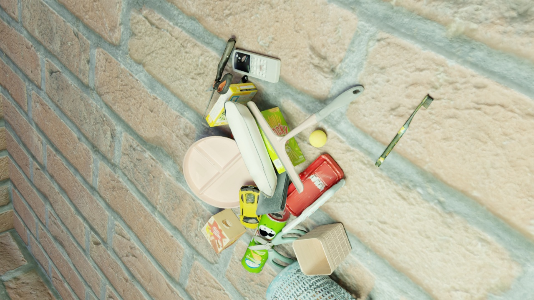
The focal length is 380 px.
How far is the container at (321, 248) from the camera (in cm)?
92.0
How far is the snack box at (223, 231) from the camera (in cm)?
118.5
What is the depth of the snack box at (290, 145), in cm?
94.1
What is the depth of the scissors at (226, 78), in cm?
99.7
